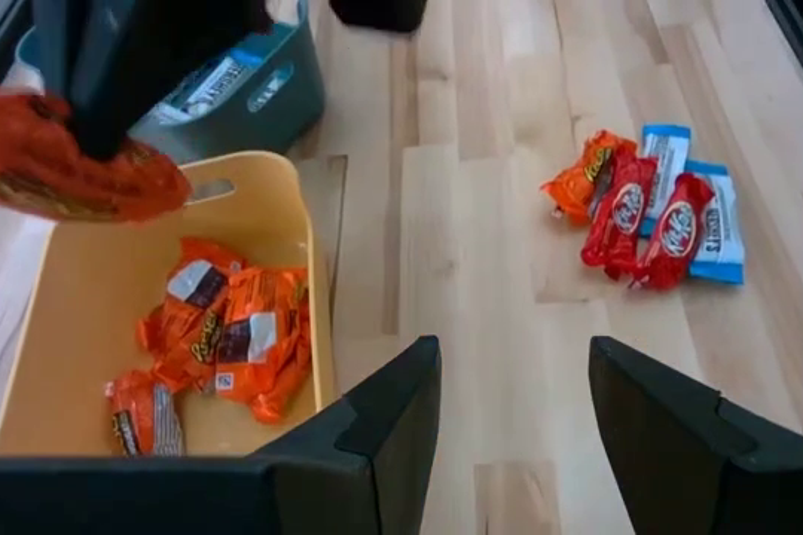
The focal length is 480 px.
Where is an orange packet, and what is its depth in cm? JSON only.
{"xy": [265, 290], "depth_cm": 28.0}
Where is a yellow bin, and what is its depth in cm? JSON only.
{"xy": [109, 262], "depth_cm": 29.1}
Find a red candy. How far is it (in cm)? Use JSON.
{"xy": [662, 268], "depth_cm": 28.7}
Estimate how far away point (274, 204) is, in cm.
30.9
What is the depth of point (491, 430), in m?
0.272
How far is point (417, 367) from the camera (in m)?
0.087
